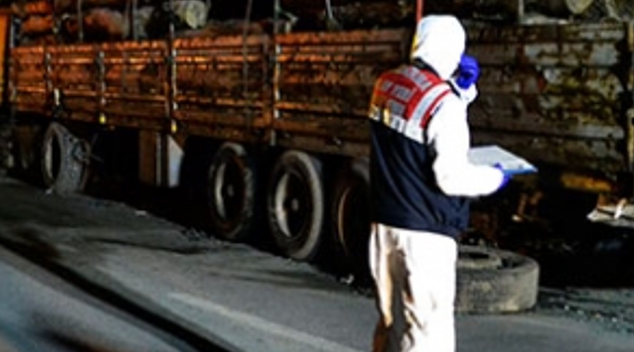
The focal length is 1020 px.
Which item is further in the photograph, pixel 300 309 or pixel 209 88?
pixel 209 88

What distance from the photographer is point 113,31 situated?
1261 centimetres

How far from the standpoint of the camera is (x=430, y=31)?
4474 mm

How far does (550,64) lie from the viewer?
22.7 feet

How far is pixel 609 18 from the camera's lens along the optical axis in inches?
284

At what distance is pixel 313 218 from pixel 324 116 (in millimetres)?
904

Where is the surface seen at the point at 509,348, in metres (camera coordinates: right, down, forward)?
(1.13, 1.02, 6.34)

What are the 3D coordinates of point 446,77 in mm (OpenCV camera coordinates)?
(553, -430, 4489)

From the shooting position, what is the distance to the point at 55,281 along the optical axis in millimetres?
7698

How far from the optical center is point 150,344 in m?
6.07

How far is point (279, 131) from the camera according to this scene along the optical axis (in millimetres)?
9433

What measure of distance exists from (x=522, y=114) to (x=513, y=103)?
11cm

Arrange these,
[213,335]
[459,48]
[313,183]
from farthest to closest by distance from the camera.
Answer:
[313,183], [213,335], [459,48]

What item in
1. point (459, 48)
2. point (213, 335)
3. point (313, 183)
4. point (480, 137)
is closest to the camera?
point (459, 48)

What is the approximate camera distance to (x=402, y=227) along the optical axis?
172 inches

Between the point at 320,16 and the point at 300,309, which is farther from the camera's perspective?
the point at 320,16

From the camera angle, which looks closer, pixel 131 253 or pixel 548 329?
pixel 548 329

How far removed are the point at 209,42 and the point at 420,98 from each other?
625 centimetres

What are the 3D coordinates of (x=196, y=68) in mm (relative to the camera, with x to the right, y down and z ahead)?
(-1262, -1126, 10573)

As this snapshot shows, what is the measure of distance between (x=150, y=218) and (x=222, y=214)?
1.49 metres

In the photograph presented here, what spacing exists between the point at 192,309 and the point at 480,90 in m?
2.59

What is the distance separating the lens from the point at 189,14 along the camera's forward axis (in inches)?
442

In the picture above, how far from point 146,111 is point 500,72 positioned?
5325mm
